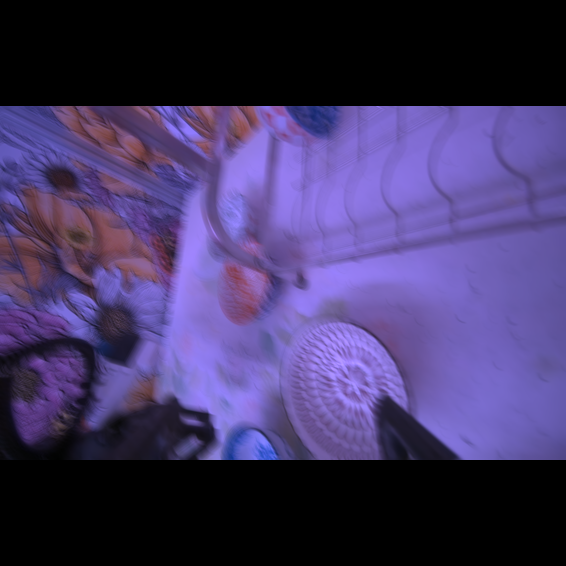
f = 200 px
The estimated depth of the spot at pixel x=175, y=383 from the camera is 533 mm.
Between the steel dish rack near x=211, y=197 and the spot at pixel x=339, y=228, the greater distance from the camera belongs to the spot at pixel x=339, y=228.
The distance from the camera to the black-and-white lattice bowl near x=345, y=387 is 201 mm.
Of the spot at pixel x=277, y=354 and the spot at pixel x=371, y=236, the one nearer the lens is the spot at pixel x=371, y=236.
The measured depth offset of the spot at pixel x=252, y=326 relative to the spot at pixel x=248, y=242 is 48 mm.
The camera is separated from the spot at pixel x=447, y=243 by 176 mm.
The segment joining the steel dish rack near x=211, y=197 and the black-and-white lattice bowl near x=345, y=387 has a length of 220 mm.
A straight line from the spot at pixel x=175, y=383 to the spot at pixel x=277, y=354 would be 390 mm long.
